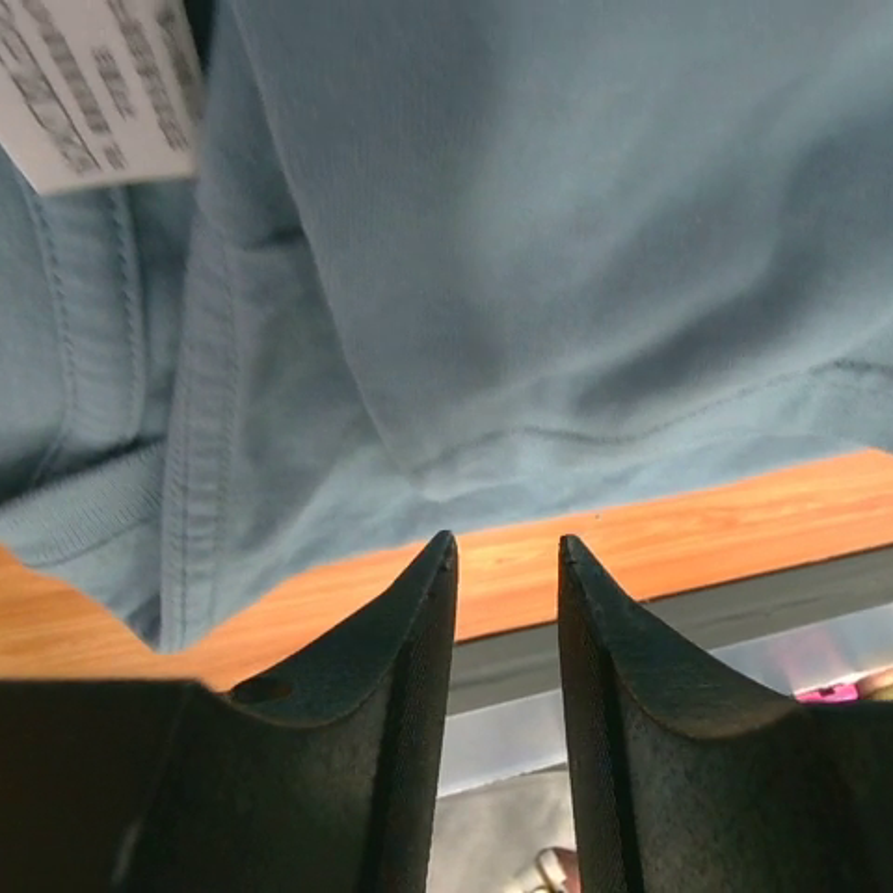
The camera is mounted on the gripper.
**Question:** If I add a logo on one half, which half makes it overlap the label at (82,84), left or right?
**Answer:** left

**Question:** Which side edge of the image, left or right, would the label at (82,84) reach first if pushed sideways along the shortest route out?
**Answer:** left

